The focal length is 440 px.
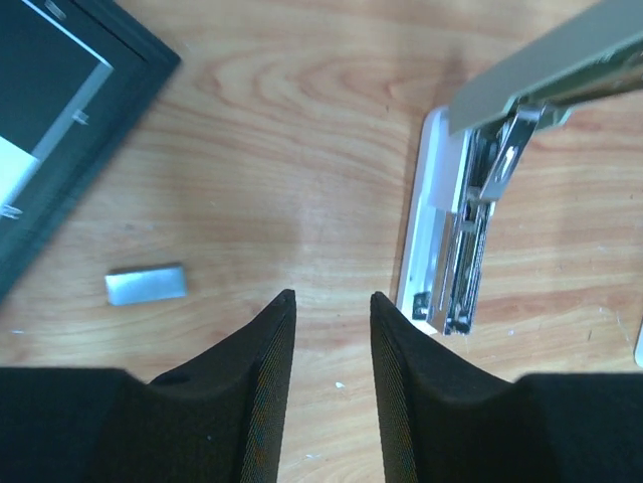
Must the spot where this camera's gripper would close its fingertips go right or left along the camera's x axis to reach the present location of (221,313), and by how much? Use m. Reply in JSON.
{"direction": "left", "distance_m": 0.045}

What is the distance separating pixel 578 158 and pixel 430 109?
0.096m

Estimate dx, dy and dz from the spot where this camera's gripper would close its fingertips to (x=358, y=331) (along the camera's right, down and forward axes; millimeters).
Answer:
(14, 23, 58)

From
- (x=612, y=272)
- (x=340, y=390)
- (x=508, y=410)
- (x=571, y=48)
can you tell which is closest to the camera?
(x=508, y=410)

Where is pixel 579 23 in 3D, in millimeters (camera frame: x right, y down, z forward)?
(73, -61, 120)

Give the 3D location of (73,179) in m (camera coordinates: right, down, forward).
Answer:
(-0.077, -0.019, 0.135)

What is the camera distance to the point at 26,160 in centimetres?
13.0

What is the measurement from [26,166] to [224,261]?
0.074m

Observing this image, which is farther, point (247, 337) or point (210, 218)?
point (210, 218)

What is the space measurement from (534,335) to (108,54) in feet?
0.811

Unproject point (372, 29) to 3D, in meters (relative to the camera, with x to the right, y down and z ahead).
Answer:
(0.021, -0.086, 0.176)

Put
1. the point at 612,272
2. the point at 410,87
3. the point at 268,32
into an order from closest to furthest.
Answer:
1. the point at 268,32
2. the point at 410,87
3. the point at 612,272

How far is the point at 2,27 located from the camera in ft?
0.398

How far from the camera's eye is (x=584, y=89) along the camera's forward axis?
5.04 inches

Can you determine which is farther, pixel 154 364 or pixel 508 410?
pixel 154 364

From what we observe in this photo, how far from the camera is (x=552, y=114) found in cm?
15.2

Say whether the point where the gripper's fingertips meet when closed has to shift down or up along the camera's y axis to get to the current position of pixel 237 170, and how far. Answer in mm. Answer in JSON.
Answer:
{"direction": "up", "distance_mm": 48}

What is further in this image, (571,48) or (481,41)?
(481,41)

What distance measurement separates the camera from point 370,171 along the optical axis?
0.190 m

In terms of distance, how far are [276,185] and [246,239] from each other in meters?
0.025

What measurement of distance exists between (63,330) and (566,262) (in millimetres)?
250

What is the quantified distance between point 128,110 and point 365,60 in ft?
0.309

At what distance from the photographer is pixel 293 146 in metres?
0.176

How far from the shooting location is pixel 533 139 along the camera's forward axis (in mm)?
214

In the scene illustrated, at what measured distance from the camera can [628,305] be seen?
0.883 feet

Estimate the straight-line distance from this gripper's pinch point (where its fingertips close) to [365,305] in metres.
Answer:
0.059

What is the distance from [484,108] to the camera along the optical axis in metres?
0.155
